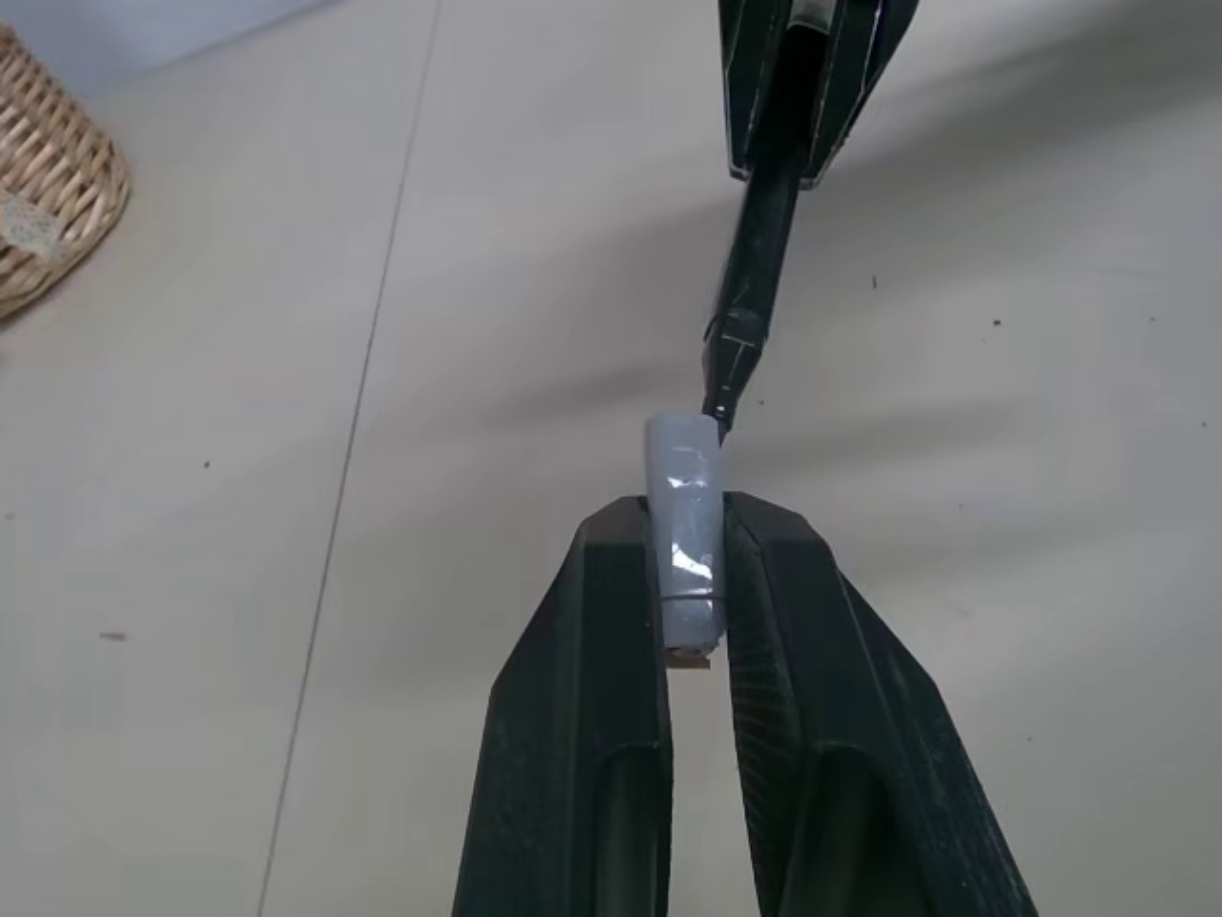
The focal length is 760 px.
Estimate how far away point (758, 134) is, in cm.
11.9
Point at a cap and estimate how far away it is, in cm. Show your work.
Location: (684, 509)
Opposite edges: (680, 412), (692, 660)
Apparent size = sqrt((692 - 680)^2 + (660 - 412)^2) = 248 px
True size: about 3.2 cm
Depth = focal length * true size / apparent size = 760 * 3.2 / 248 = 9.8 cm
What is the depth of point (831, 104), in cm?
11.6
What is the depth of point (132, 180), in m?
0.521
